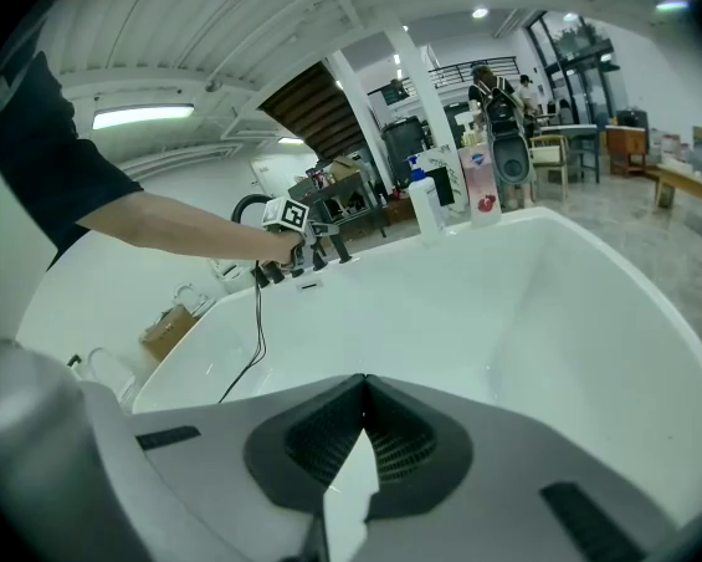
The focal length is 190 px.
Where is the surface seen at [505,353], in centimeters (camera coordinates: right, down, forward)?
(48.1, 22.7, 45.5)

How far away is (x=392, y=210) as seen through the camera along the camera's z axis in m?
2.55

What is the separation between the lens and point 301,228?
414 millimetres

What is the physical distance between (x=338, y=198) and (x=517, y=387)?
2.64 m

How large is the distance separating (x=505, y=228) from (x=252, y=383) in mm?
1239

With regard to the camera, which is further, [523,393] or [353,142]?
[353,142]

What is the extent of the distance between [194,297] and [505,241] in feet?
10.36

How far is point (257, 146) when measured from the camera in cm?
385.0

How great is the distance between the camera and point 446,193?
6.016ft

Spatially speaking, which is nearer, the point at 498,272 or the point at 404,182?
the point at 498,272

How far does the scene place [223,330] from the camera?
2.993 ft

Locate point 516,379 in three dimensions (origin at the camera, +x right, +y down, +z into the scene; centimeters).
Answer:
(50.1, 30.2, 40.7)

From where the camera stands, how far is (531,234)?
33.4cm

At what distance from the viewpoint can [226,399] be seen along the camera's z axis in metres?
0.74

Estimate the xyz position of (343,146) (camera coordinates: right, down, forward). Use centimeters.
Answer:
(-21.1, -309.9, 380.8)

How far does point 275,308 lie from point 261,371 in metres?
0.47

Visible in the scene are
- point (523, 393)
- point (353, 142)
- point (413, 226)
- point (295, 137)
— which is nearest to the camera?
point (523, 393)

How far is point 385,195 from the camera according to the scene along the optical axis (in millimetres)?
2697

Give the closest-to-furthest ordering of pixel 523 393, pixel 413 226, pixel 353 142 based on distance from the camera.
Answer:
pixel 523 393, pixel 413 226, pixel 353 142

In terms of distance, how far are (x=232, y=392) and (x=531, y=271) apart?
1292 mm

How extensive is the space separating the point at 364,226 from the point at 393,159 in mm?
1079

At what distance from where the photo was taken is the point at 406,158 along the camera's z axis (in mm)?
2288
